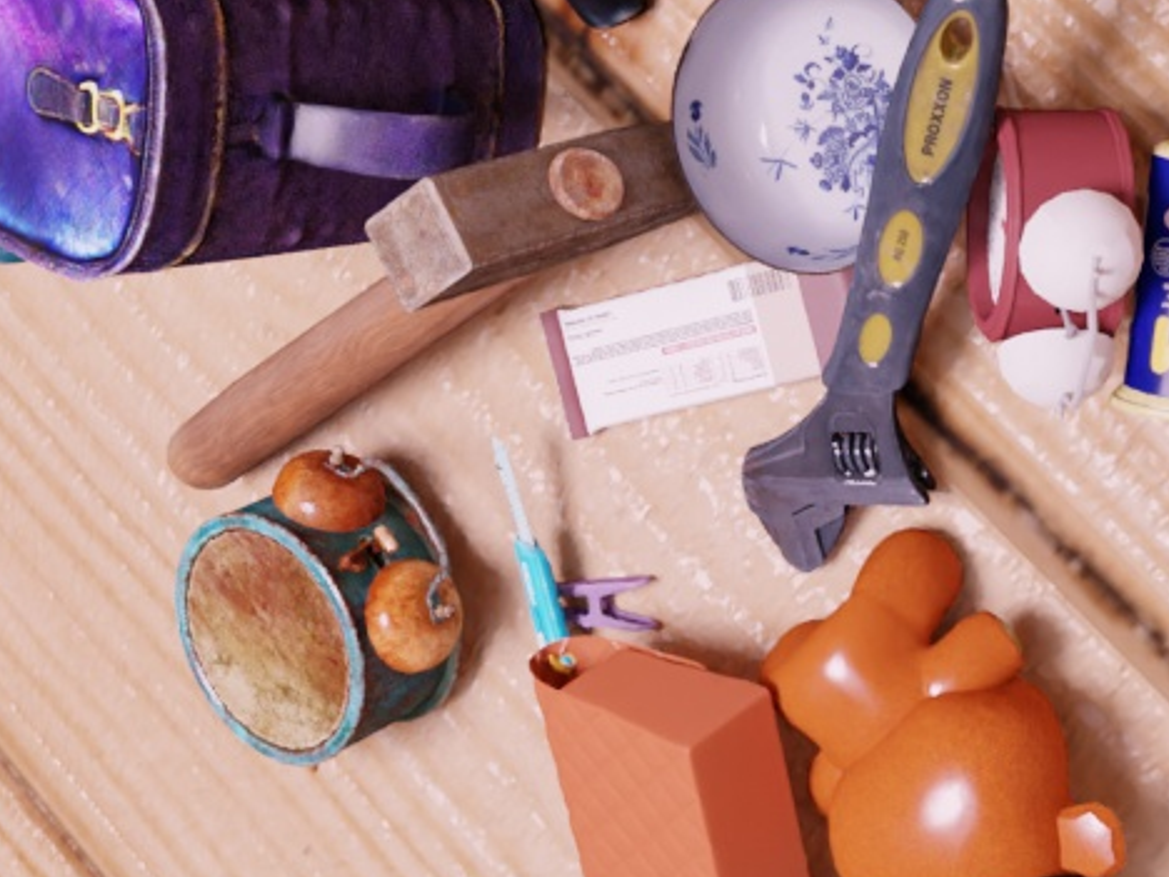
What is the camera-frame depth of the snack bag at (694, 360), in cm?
91.3
